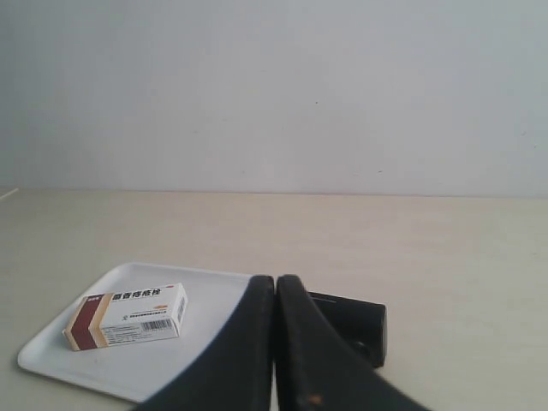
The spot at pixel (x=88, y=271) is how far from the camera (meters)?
0.632 m
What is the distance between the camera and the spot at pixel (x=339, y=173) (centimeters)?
70.2 cm
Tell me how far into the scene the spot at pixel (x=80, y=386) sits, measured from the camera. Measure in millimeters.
433 mm
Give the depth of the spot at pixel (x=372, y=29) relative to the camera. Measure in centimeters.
57.1 cm
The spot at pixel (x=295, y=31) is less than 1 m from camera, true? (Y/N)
Y
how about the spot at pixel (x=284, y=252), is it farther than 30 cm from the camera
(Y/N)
Y
